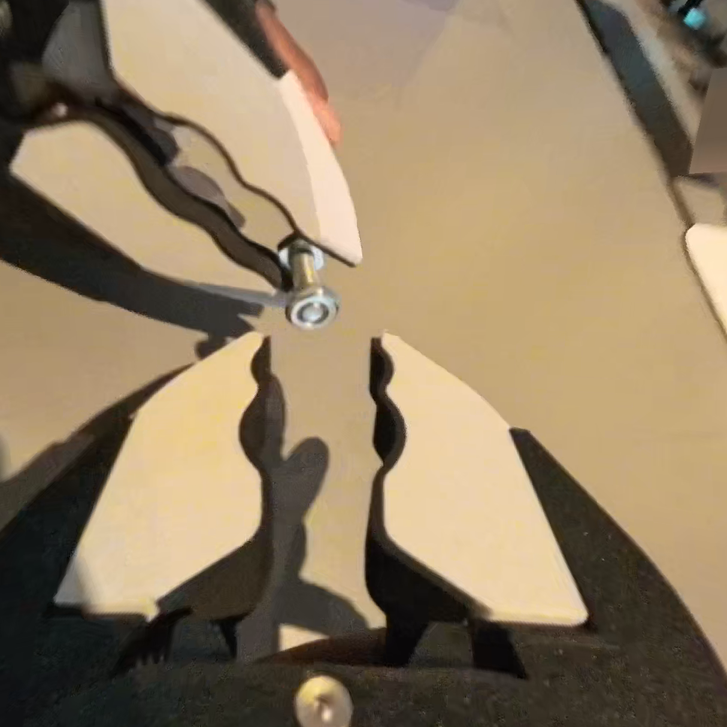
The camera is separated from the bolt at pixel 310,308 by 13.4 cm.
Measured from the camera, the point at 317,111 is 14.7 cm away.
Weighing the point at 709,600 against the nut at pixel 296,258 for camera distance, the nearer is the nut at pixel 296,258.
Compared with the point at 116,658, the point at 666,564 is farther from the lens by 23.1 cm.
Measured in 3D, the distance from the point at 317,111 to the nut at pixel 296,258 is 4.6 cm.
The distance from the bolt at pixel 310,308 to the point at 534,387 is 18.6 cm.
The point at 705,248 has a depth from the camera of 46.4 cm.
